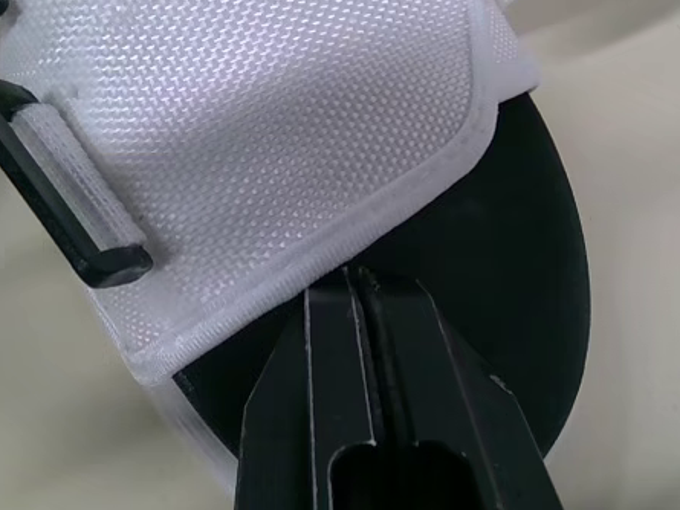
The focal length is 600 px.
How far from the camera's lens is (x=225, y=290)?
0.295ft

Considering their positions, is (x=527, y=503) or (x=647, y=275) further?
(x=647, y=275)

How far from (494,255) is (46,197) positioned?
72mm

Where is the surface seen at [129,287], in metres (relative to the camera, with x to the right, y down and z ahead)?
(-0.033, 0.005, 0.090)

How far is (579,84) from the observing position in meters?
0.14

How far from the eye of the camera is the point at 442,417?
6.4 centimetres

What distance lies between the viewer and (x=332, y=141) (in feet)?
0.31

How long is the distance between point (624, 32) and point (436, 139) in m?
0.08

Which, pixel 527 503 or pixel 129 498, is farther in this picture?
pixel 129 498

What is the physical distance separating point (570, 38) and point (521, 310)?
0.08m

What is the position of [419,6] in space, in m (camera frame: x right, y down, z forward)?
(0.014, -0.043, 0.103)

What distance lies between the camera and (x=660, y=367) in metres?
0.12

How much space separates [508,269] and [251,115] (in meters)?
0.05

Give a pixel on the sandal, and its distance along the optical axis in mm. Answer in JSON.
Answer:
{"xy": [269, 77], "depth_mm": 92}

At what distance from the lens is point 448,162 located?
0.10 m

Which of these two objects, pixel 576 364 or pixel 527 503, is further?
pixel 576 364

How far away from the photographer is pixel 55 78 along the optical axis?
90 mm

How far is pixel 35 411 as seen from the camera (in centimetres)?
9.9
